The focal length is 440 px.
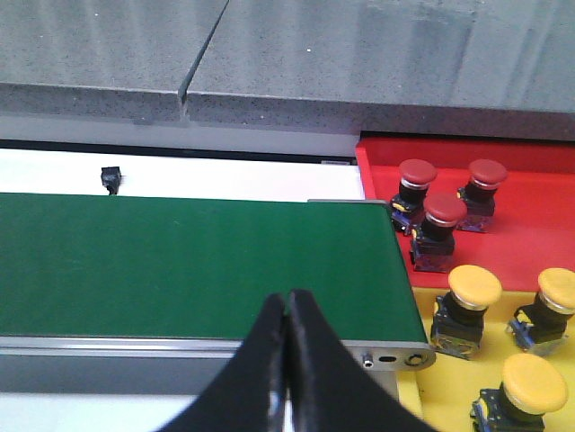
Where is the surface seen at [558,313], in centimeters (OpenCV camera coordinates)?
(20.5, 8.1, 33.4)

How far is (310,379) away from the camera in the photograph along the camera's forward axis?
0.244 feet

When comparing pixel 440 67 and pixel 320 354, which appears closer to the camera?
pixel 320 354

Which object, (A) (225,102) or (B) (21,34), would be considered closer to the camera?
(A) (225,102)

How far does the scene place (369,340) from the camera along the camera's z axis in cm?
30.0

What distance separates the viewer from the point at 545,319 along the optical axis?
34.5cm

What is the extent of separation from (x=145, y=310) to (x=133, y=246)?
6.7 centimetres

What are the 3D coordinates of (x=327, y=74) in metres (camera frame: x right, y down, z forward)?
(0.057, -0.173, 0.587)

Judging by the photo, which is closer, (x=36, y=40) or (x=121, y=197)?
(x=121, y=197)

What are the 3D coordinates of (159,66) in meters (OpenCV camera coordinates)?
(-0.163, -0.181, 0.578)

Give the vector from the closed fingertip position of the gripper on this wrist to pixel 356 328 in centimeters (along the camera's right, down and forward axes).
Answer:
(4.7, 5.3, 19.1)

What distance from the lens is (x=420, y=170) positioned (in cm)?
44.6

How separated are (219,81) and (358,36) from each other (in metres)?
0.280

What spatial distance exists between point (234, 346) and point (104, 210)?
18.1cm

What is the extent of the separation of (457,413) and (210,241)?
230 mm

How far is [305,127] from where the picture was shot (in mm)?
551

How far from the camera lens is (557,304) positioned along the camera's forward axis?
0.330 meters

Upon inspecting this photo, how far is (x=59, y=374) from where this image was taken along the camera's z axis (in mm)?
318

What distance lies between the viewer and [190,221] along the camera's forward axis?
385 mm

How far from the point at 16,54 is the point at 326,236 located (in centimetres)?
49.6

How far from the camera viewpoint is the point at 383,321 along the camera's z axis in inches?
12.30

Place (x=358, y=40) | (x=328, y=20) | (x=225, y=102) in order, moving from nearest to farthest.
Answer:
(x=225, y=102), (x=358, y=40), (x=328, y=20)

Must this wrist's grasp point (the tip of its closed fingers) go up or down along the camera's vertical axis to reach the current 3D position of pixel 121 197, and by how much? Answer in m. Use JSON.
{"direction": "up", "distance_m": 0.039}

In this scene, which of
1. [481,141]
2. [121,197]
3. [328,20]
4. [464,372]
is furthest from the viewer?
[328,20]

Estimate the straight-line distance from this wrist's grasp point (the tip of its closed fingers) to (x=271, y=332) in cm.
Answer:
2.8

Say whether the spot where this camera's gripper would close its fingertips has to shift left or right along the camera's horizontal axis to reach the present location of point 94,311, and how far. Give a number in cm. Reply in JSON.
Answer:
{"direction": "left", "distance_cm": 13.5}

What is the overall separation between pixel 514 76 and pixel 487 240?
0.862 feet
